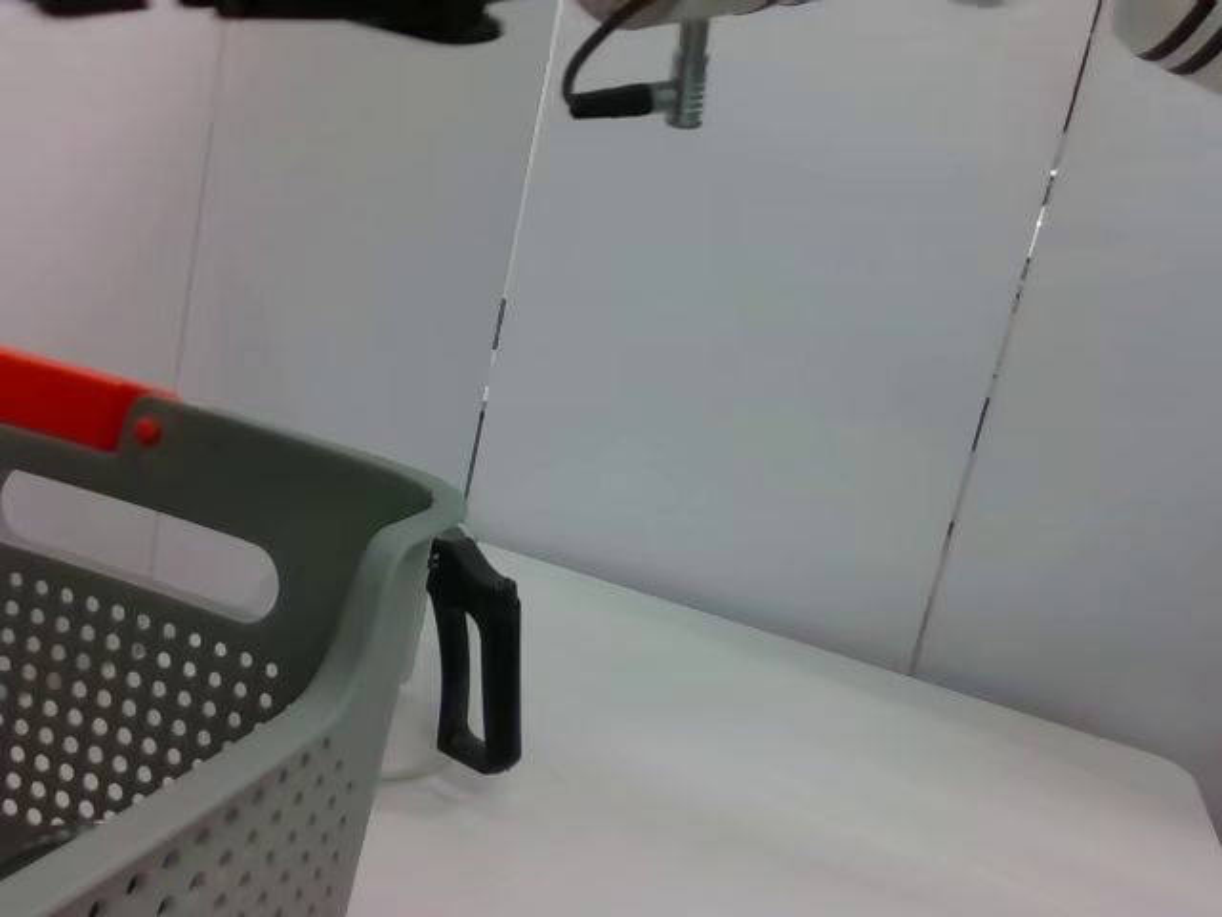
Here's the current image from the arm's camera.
**Question:** I need the width of the black handle at (x=464, y=583). A rough figure will do.
**Answer:** 4cm

**Question:** What's the span of the black handle at (x=464, y=583) along its longest direction? A rough figure will do.
**Answer:** 11cm

**Question:** Estimate depth: the black handle at (x=464, y=583). A rough figure will do.
**Answer:** 53cm

